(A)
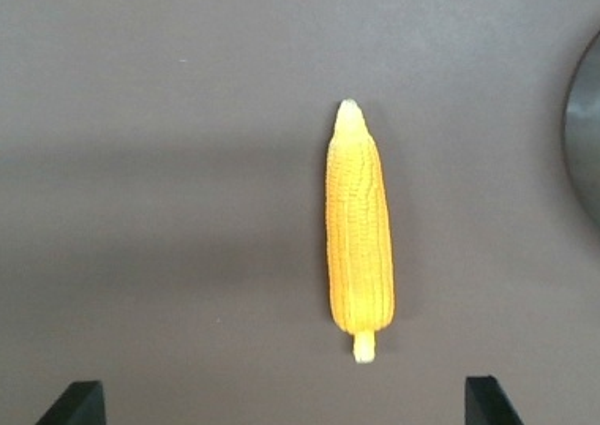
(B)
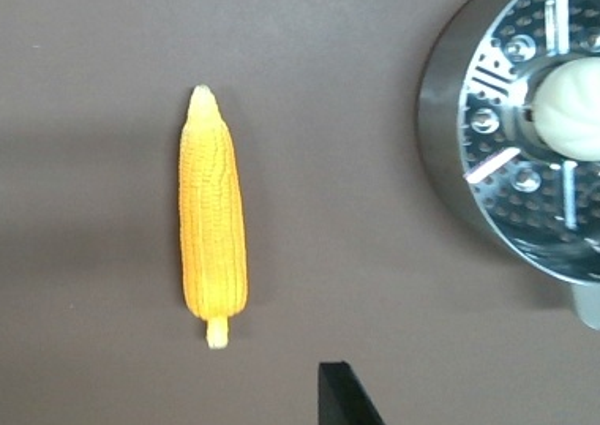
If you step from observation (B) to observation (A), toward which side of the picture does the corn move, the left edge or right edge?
right edge
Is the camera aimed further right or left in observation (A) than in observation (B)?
left
